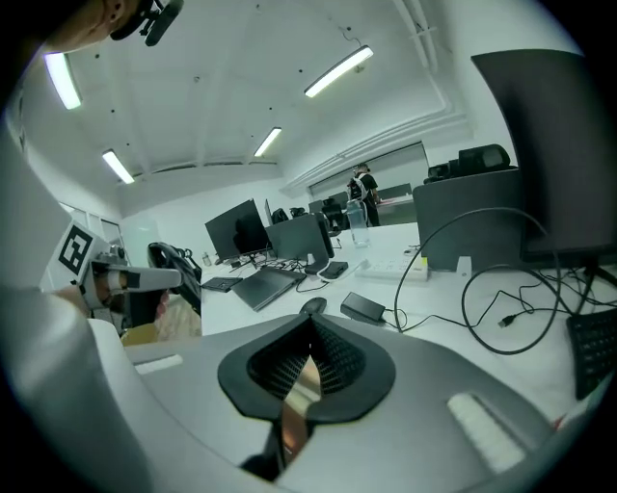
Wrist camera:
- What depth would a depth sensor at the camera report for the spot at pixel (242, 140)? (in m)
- 3.22 metres
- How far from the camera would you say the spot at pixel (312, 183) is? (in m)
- 4.63 metres
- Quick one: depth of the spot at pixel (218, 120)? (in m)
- 2.20 metres
